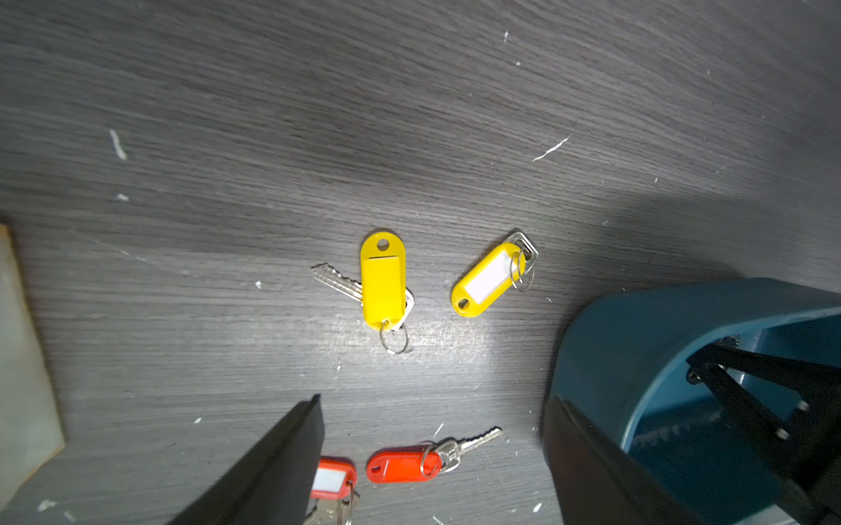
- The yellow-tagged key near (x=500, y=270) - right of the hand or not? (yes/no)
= yes
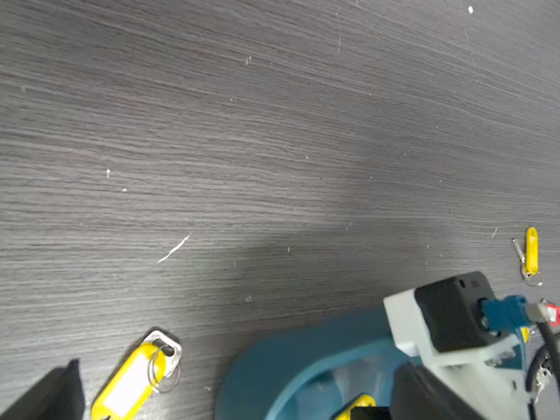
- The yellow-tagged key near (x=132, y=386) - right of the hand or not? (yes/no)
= no
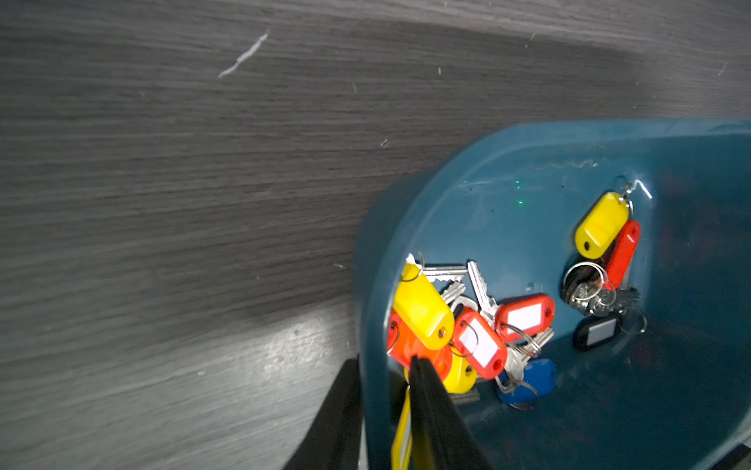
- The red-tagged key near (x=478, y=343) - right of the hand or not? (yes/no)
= yes
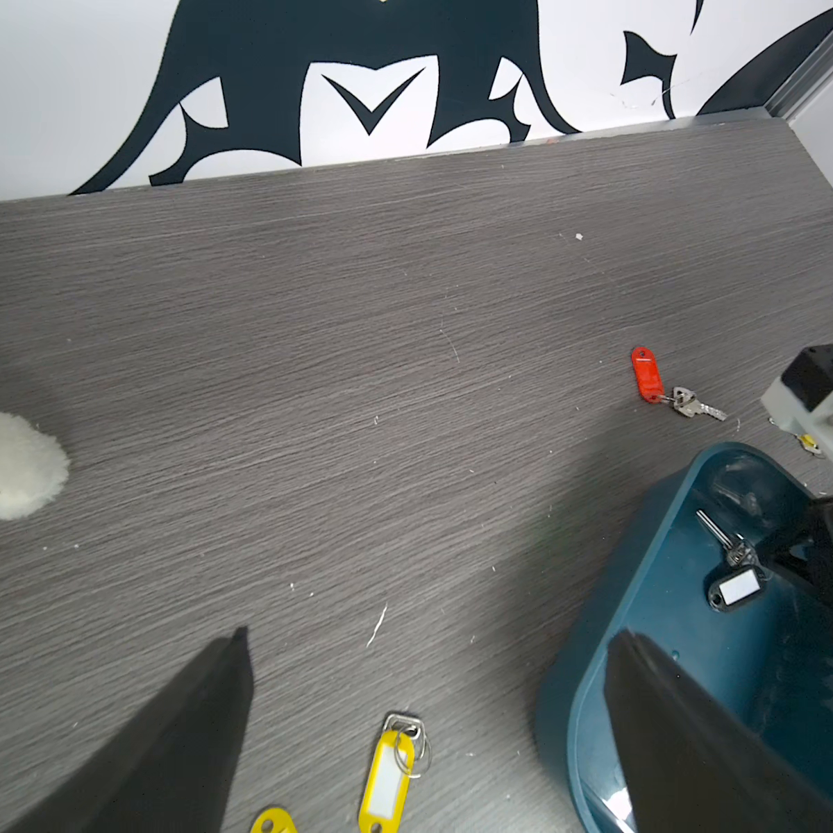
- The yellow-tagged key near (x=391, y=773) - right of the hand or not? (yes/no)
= no
